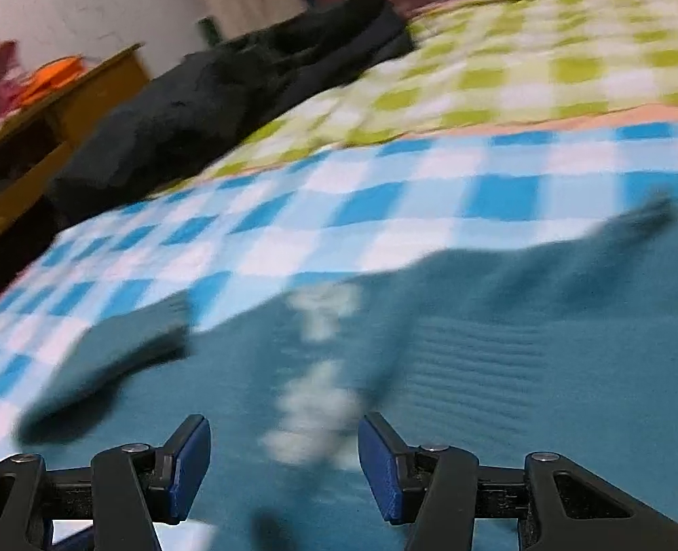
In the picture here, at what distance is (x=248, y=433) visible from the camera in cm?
22.0

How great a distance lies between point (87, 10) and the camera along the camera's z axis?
160.9 centimetres

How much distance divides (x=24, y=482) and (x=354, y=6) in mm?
835

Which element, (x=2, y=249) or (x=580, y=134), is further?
(x=2, y=249)

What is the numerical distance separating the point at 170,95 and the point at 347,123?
0.280m

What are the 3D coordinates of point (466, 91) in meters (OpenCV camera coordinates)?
(0.140, -0.198, 0.513)

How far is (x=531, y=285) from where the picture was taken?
242 millimetres

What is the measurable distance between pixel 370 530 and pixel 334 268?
0.200 m

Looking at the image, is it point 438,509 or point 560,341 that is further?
point 560,341

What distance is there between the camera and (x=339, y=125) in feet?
1.832

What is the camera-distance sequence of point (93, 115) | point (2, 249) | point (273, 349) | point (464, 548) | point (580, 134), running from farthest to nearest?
point (93, 115), point (2, 249), point (580, 134), point (273, 349), point (464, 548)

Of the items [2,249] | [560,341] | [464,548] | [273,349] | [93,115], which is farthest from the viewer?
[93,115]

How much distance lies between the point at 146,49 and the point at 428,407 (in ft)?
6.863

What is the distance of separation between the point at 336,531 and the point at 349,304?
0.141m

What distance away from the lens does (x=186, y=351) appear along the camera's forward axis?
0.306 m

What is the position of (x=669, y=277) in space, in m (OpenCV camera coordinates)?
(0.164, -0.002, 0.212)

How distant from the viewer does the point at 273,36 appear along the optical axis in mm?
794

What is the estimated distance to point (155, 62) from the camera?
189.0 cm

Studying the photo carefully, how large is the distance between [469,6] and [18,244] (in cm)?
111.7

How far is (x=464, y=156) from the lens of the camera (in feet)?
1.324

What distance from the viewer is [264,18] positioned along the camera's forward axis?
1924 millimetres

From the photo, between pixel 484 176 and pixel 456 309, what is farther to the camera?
pixel 484 176

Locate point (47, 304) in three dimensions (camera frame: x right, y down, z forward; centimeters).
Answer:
(-34.6, 3.1, 53.4)
